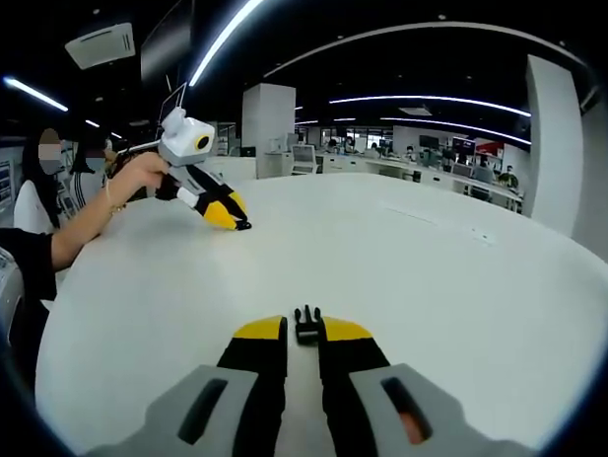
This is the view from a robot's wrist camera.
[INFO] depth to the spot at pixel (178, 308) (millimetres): 168
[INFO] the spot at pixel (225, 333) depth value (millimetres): 152
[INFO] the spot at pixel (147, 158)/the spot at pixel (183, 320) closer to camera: spot at pixel (183, 320)
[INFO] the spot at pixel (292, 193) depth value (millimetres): 537
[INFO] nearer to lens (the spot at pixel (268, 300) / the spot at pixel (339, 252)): spot at pixel (268, 300)
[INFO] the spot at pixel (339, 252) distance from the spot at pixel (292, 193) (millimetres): 300
